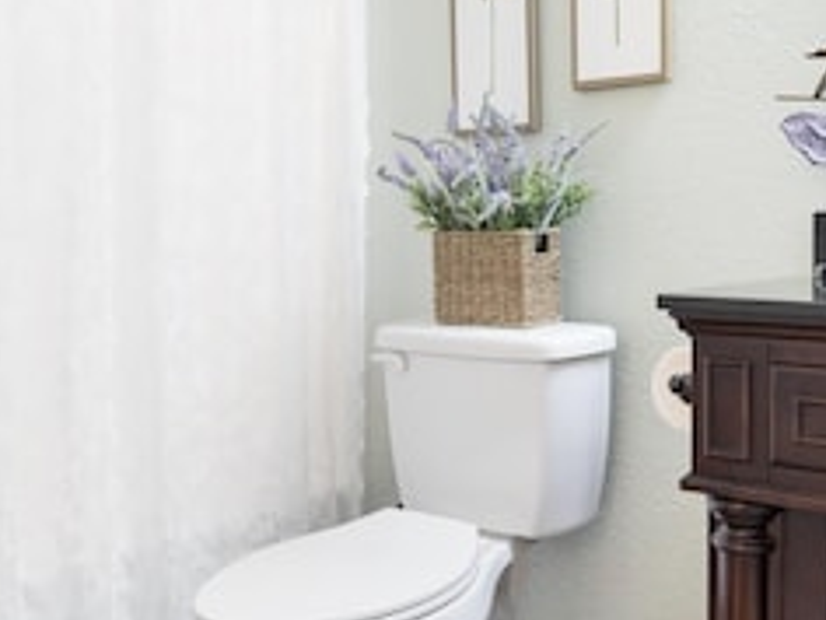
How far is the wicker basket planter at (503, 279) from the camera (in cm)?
185.4
